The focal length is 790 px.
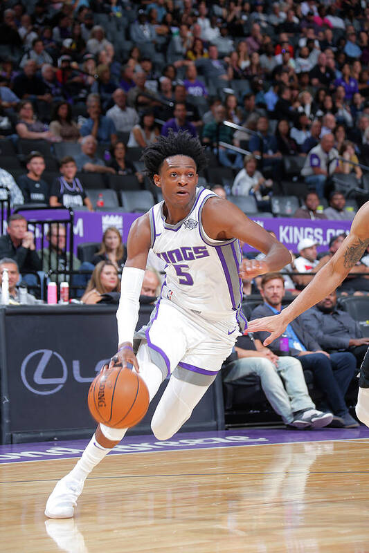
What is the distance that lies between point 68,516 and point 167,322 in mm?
1108

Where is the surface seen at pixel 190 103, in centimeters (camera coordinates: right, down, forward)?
(10, -313, 1416)

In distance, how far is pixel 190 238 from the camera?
4.09 metres

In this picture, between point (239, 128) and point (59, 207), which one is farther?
point (239, 128)

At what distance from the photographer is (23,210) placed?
888 cm

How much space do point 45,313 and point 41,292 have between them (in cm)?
185

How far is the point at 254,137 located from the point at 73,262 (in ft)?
20.8

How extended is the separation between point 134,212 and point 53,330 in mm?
3682

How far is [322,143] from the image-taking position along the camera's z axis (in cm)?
1411

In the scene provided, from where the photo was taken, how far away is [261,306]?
7621 mm

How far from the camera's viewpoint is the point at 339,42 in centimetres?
1858

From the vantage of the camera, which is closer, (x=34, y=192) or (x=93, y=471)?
(x=93, y=471)

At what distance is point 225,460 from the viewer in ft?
18.7

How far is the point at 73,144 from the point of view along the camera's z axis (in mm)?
11633

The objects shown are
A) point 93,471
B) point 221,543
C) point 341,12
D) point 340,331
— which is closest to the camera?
point 221,543

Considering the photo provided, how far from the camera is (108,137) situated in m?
12.6

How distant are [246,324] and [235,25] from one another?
1455cm

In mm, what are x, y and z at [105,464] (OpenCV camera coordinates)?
(-564, 1344, 5613)

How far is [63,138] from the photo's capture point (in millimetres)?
11648

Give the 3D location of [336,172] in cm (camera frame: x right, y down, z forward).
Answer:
(279, -191, 1438)

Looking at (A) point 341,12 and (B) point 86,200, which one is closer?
(B) point 86,200

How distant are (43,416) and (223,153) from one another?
827 cm

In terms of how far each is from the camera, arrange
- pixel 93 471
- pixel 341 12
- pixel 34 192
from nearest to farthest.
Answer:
pixel 93 471 → pixel 34 192 → pixel 341 12
